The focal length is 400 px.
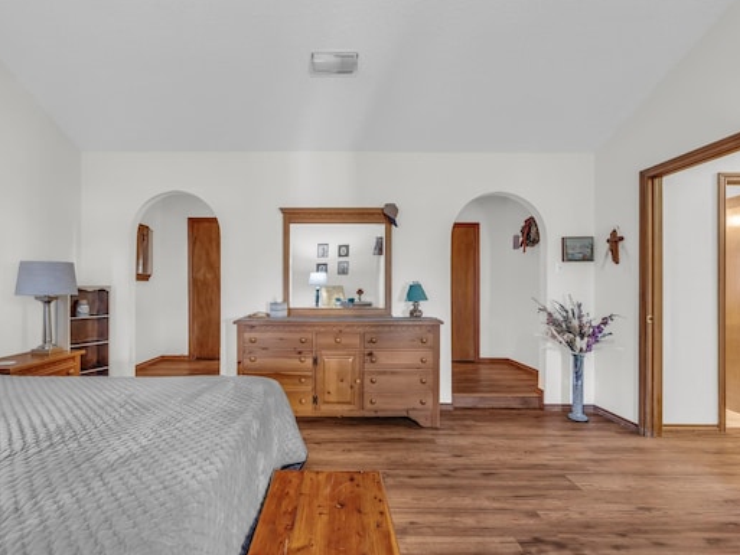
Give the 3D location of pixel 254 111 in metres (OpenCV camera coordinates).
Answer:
(-0.97, -1.38, 3.28)

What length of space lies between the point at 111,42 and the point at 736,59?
401 centimetres

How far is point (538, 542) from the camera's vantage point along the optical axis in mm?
1877

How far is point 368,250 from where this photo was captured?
3.81 m

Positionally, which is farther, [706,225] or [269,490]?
[706,225]

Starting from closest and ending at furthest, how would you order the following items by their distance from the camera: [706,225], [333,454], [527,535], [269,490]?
[269,490] → [527,535] → [333,454] → [706,225]

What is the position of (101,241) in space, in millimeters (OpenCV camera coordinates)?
(-2578, -345, 3621)

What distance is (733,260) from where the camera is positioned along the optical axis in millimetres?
3709

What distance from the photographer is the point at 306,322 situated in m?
3.20

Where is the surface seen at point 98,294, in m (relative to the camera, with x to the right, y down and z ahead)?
(-2.54, 0.16, 3.52)

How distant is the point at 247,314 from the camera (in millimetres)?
3728

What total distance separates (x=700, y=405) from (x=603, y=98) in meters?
2.53

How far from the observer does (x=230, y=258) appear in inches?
146

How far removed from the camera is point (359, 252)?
150 inches

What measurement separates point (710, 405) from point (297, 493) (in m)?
3.56

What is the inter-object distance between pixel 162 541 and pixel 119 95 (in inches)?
135

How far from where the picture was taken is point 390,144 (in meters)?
3.75

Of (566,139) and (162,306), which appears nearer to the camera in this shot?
(566,139)

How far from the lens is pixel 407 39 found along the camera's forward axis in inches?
111

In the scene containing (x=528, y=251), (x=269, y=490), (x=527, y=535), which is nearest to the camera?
(x=269, y=490)

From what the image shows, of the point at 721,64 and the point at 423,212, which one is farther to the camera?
the point at 423,212

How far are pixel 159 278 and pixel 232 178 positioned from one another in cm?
252

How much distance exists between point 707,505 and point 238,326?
3.08m
